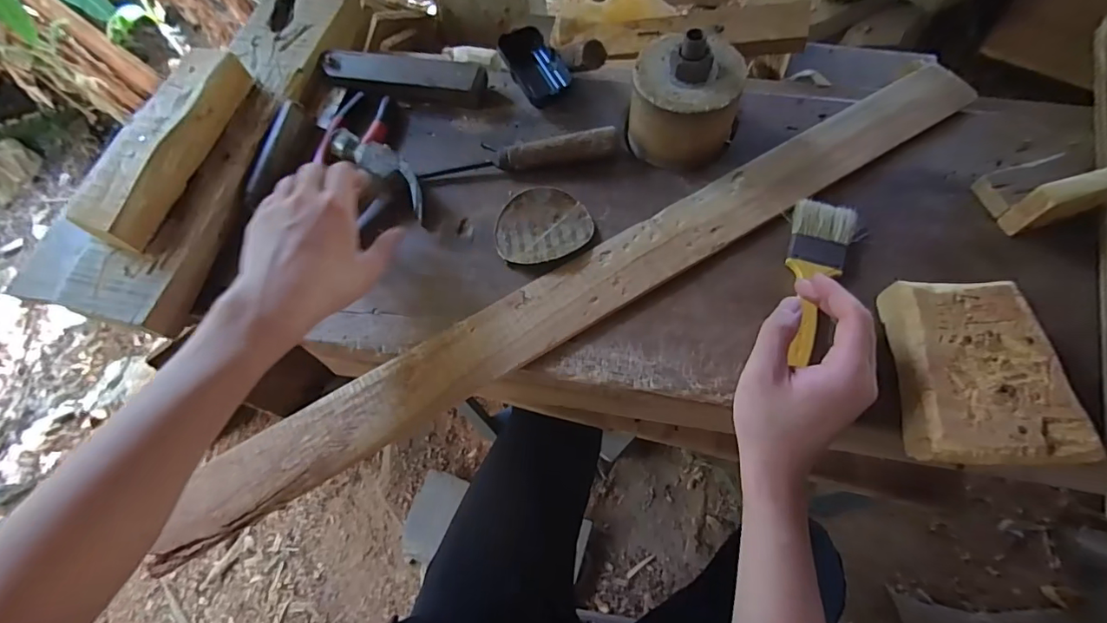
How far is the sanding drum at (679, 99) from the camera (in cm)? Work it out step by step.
Edges: (689, 29), (688, 168)
Real size across the view: about 13.0 cm
Size in the image = sqrt((689 - 688)^2 + (168 - 29)^2) = 139 px
Focal length: about 490 px
Depth = focal length * real size / size in the image = 490 * 13.0 / 139 = 45.8 cm
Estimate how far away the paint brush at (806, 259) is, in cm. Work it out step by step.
Edges: (827, 203), (801, 367)
Real size across the view: about 14.0 cm
Size in the image = sqrt((827 - 801)^2 + (367 - 203)^2) = 166 px
Depth = focal length * real size / size in the image = 490 * 14.0 / 166 = 41.3 cm
